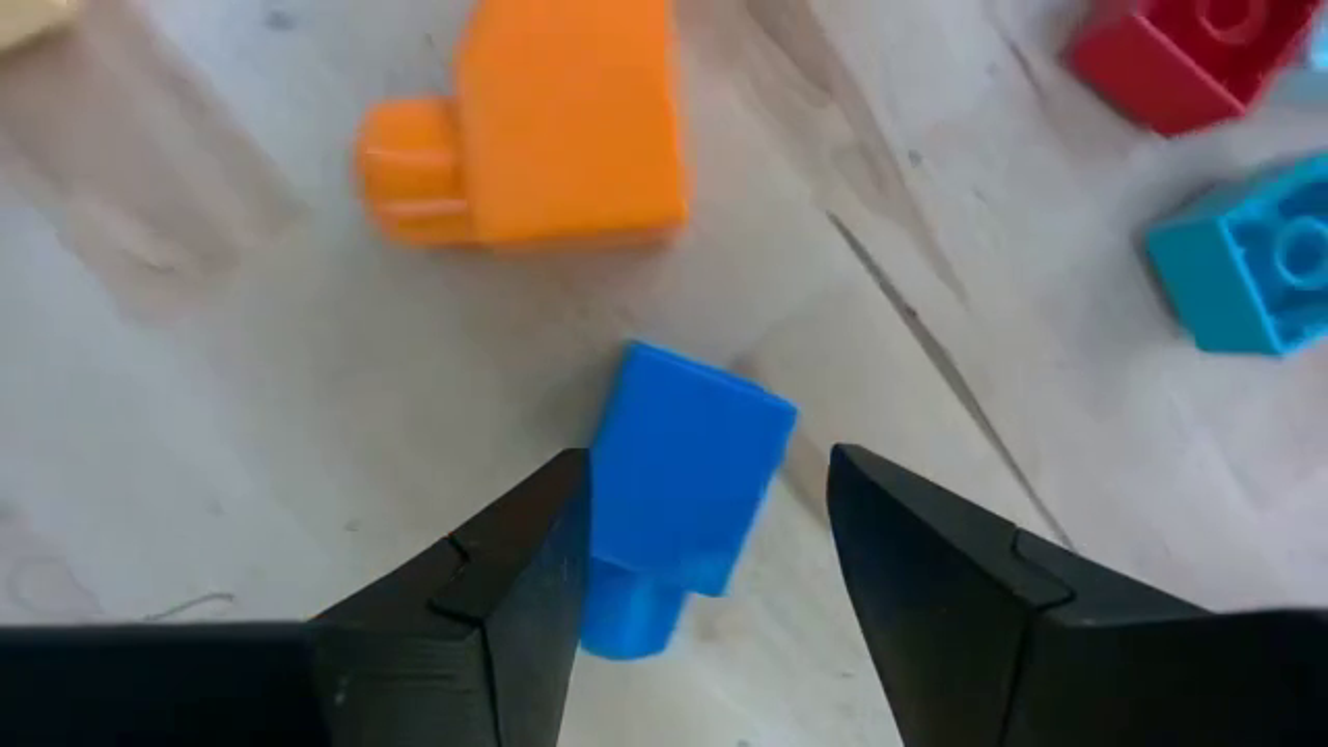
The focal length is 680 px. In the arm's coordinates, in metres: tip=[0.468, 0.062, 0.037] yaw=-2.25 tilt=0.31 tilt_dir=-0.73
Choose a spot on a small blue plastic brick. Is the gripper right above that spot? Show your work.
Small blue plastic brick: pixel (675, 494)
Going straight down, the gripper lands at: (720, 471)
Gap right in the image ≈ -0.008 m
Gap up in the image ≈ -0.004 m
Image right, in the arm's axes = (cos(yaw), sin(yaw)) = (cos(-2.25), sin(-2.25)) = (-0.628, -0.778)
Image up, in the arm's axes = (-sin(yaw), cos(yaw)) = (0.778, -0.628)
Move = gap right · image right + gap up · image up = -0.008 · (-0.628, -0.778) + (-0.004) · (0.778, -0.628) = (0.002, 0.009) m
New position = tip + move = (0.468, 0.062) + (0.002, 0.009) = (0.470, 0.071) m
Distance to move = √(0.002² + 0.009²) = 0.009 m
Lined up (within 0.02 m)? 0.009 < 0.02, so yes
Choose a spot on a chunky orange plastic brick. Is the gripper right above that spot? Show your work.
Chunky orange plastic brick: pixel (552, 125)
Going straight down, the gripper lands at: (720, 471)
Gap right in the image ≈ -0.029 m
Gap up in the image ≈ 0.059 m
Image right, in the arm's axes = (cos(yaw), sin(yaw)) = (cos(-2.25), sin(-2.25)) = (-0.628, -0.778)
Image up, in the arm's axes = (-sin(yaw), cos(yaw)) = (0.778, -0.628)
Move = gap right · image right + gap up · image up = -0.029 · (-0.628, -0.778) + 0.059 · (0.778, -0.628) = (0.064, -0.014) m
New position = tip + move = (0.468, 0.062) + (0.064, -0.014) = (0.532, 0.048) m
Distance to move = √(0.064² + (-0.014)²) = 0.066 m
Lined up (within 0.02 m)? 0.066 ≥ 0.02, so no
